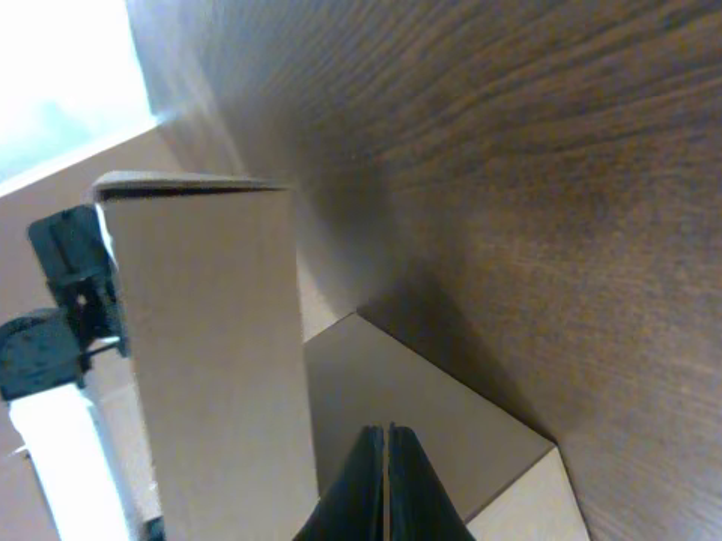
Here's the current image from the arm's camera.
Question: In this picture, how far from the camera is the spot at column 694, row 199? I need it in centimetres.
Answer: 8.1 cm, roughly.

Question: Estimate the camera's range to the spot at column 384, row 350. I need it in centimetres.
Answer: The spot at column 384, row 350 sits about 28.5 cm away.

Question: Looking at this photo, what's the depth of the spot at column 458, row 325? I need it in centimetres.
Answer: That's 20.0 cm.

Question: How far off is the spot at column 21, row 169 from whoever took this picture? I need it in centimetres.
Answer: Maybe 89.9 cm.

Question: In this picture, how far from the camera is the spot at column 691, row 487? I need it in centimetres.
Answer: The camera is 12.2 cm from the spot at column 691, row 487.

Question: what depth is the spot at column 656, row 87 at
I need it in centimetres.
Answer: I'd estimate 7.7 cm.

